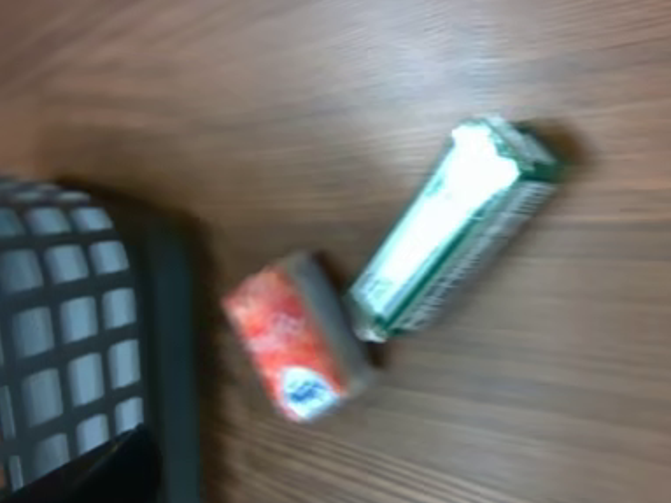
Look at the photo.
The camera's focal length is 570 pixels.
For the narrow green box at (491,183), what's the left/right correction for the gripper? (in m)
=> 0.024 m to the right
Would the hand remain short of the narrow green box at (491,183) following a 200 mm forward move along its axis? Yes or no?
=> no
